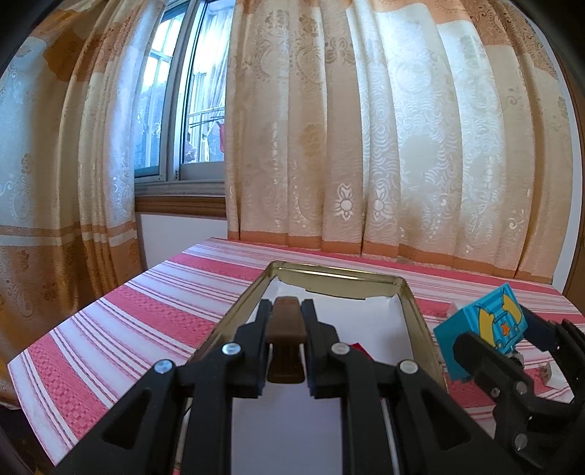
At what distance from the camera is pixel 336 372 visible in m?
0.070

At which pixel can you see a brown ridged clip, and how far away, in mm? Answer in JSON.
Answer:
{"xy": [285, 329], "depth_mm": 90}

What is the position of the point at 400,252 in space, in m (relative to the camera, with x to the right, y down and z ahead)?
(0.276, 0.005, 0.493)

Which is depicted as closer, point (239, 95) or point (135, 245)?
point (239, 95)

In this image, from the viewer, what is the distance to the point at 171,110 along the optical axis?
2.041ft

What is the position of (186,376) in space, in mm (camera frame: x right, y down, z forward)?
(-36, 46, 66)

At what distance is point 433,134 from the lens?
360 mm

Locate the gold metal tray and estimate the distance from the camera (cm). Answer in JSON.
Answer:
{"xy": [413, 311], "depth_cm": 22.4}

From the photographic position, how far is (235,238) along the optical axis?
1.912 ft

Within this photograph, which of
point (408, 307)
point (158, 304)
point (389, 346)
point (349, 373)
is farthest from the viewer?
point (158, 304)

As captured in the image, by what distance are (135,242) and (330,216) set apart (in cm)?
69.9

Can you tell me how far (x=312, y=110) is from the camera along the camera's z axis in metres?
0.416

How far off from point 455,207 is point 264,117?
47.6cm

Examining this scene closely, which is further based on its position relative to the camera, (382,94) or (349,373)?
(382,94)

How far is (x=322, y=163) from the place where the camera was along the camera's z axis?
46.2 centimetres

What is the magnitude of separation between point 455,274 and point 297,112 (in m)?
0.523

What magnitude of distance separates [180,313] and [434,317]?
0.370m

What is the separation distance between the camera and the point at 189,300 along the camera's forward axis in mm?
302

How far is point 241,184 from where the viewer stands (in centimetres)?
52.6
